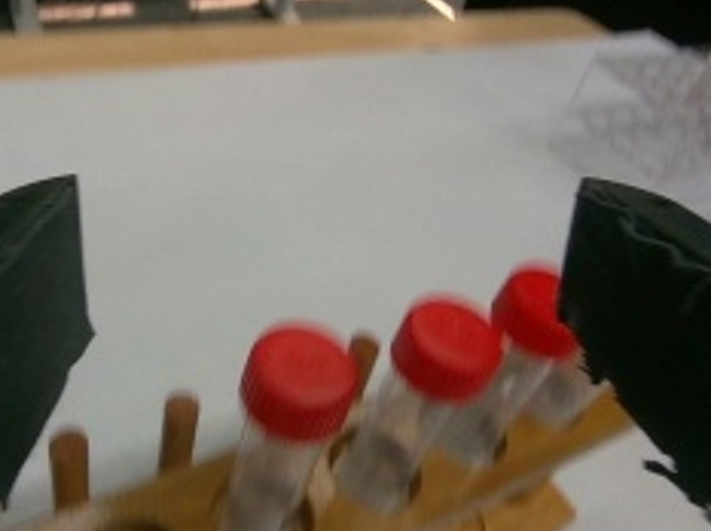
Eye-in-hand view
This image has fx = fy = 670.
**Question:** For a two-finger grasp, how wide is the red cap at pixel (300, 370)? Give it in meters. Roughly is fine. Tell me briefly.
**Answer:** Just about 0.02 m.

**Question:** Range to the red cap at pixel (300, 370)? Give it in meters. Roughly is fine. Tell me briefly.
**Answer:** 0.12 m.

